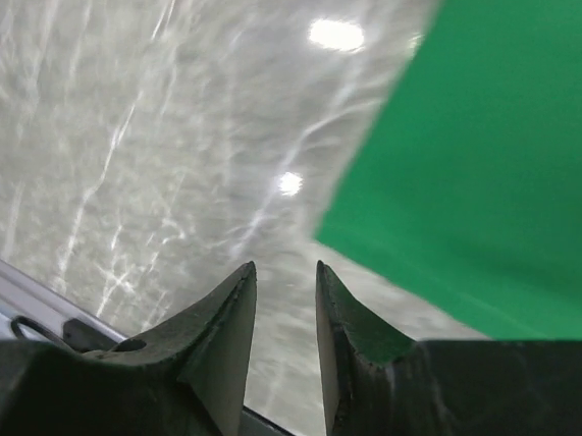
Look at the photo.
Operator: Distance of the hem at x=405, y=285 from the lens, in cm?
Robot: Its depth is about 23.3 cm.
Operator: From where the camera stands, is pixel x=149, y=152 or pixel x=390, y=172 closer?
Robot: Looks like pixel x=390, y=172.
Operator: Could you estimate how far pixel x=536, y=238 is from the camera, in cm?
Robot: Somewhere near 19.7 cm.
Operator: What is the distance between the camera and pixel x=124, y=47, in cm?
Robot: I'd estimate 29.2 cm.
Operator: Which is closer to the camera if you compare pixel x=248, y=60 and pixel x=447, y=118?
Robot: Pixel x=447, y=118 is nearer.
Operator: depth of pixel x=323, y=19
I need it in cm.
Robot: Around 22.4 cm.
